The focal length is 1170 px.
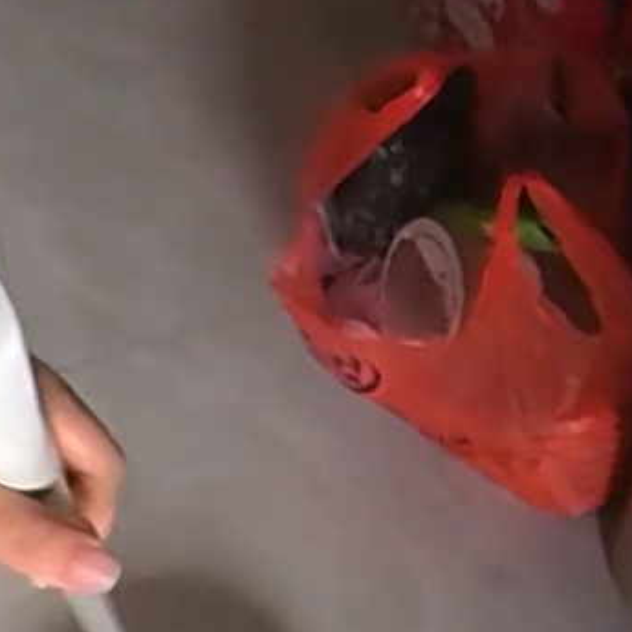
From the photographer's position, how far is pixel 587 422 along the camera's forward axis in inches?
38.88

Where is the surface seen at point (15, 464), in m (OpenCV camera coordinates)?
(-0.088, 0.044, 0.347)

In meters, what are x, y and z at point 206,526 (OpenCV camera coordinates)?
(-0.105, 0.201, 1.114)

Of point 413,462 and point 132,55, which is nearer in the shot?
point 413,462

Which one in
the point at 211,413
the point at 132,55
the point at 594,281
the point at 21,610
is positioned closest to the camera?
the point at 594,281

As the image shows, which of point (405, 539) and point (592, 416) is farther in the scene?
point (405, 539)

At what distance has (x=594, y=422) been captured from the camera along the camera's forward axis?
988mm

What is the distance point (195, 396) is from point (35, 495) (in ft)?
2.692

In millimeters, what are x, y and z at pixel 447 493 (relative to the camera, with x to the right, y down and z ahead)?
(127, 171, 1111)

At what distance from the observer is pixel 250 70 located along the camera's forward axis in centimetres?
143.8

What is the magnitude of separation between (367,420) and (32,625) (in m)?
0.363

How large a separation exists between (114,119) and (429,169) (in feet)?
1.803

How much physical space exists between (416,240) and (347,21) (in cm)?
73.2

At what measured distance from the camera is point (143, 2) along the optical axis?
1.566 m

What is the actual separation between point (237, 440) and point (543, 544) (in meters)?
0.315

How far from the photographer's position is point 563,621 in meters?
1.042

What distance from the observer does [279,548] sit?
1106mm

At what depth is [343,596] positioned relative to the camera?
3.560 ft

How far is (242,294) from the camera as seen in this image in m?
1.200

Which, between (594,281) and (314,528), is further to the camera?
(314,528)

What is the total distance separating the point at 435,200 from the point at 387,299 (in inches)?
4.60

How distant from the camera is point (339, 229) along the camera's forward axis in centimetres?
106.4

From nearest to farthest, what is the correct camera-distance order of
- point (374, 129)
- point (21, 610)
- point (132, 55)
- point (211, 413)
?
1. point (374, 129)
2. point (21, 610)
3. point (211, 413)
4. point (132, 55)
